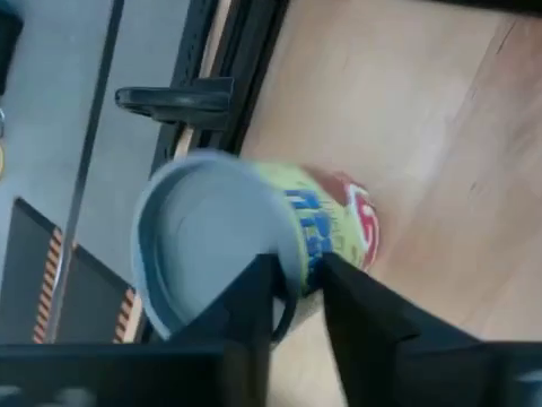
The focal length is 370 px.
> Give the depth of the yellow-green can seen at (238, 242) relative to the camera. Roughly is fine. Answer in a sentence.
The camera sees the yellow-green can seen at (238, 242) at a depth of 0.11 m.
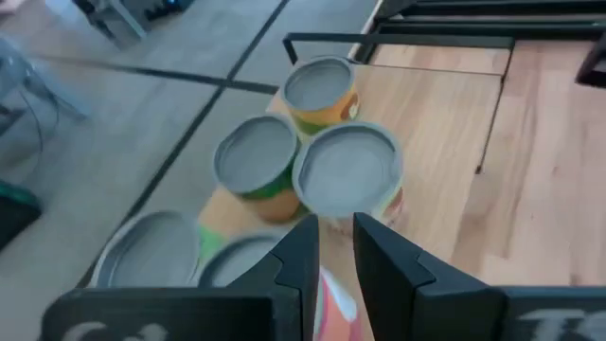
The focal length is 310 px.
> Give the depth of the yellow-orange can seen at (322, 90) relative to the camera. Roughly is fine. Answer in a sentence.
The camera sees the yellow-orange can seen at (322, 90) at a depth of 0.25 m.
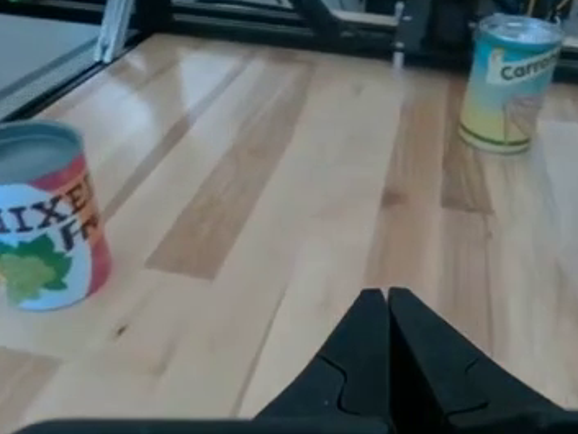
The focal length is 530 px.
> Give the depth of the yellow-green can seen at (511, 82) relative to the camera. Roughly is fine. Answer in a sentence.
The camera sees the yellow-green can seen at (511, 82) at a depth of 0.41 m.
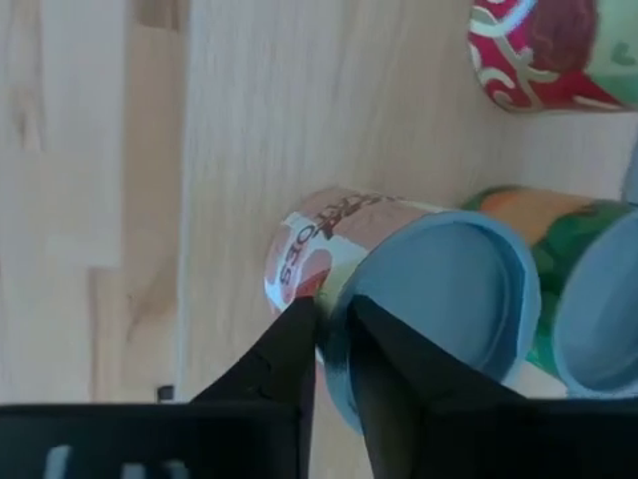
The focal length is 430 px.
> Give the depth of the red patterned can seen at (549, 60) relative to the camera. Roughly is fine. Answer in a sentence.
The camera sees the red patterned can seen at (549, 60) at a depth of 0.14 m.
